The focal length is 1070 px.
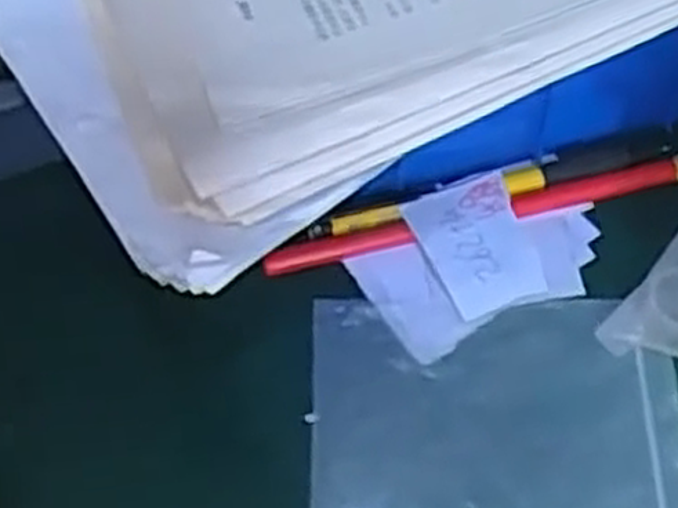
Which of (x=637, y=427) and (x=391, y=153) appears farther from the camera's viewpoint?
(x=637, y=427)

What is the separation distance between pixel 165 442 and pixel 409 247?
0.357ft

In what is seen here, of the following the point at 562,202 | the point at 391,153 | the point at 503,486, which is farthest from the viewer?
the point at 562,202

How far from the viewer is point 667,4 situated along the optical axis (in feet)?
0.936

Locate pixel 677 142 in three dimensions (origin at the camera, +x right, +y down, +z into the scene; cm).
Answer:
(13.0, -4.3, 39.8)

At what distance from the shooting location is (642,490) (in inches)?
13.43

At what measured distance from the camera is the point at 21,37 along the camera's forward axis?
327 millimetres

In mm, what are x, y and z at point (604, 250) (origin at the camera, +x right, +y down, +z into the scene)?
(98, -1, 387)

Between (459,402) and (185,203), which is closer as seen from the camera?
(185,203)

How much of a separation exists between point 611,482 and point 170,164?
0.173m

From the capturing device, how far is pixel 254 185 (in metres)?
0.280

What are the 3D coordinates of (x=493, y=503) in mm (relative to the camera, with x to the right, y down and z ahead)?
(50, 80, 344)

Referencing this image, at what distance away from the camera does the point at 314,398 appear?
1.185 ft

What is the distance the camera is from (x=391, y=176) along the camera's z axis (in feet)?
1.262

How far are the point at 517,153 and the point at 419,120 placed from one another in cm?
12.4

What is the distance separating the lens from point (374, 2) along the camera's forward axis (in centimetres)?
30.8

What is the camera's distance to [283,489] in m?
0.346

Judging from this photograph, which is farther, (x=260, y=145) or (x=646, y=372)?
(x=646, y=372)

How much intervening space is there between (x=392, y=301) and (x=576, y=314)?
6.5cm

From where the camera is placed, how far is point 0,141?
38.3cm

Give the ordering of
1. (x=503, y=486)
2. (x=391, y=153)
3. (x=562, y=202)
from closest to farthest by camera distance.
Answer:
(x=391, y=153) → (x=503, y=486) → (x=562, y=202)

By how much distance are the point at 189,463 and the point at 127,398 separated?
1.12 inches
